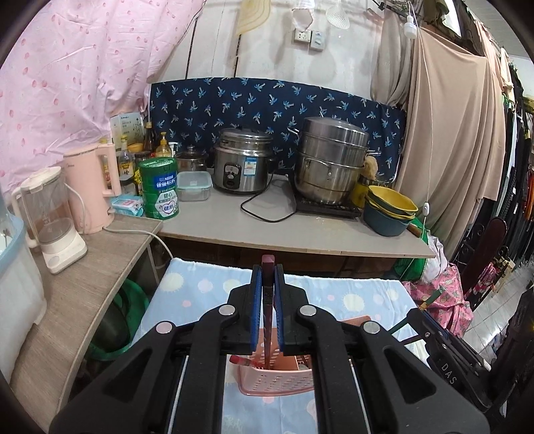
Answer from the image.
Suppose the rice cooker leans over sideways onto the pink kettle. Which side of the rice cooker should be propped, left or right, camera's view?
Left.
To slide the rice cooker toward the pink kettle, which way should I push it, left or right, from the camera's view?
Left.
